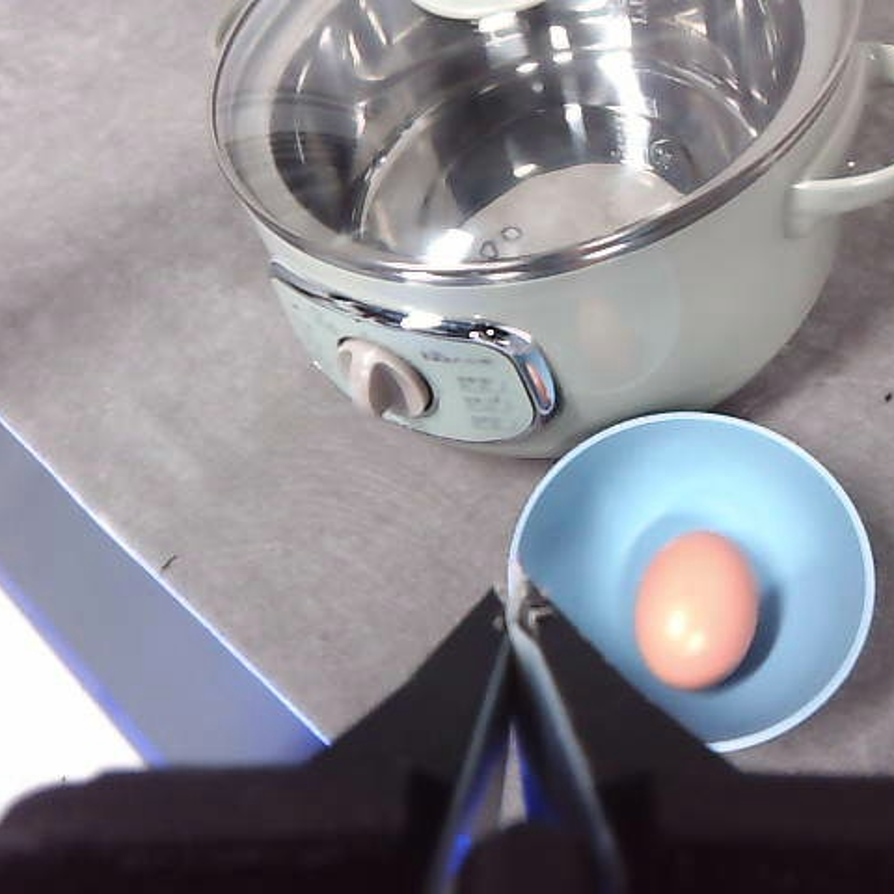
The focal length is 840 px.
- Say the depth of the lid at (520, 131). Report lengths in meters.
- Approx. 0.432 m.
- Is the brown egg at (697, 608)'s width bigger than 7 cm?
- No.
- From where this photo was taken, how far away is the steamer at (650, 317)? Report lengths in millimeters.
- Approx. 283 mm.
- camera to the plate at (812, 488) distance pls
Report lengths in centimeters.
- Approx. 29.7 cm.
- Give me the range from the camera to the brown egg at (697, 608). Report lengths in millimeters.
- Approx. 293 mm.
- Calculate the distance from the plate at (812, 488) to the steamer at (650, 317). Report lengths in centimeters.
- Approx. 8.4 cm.
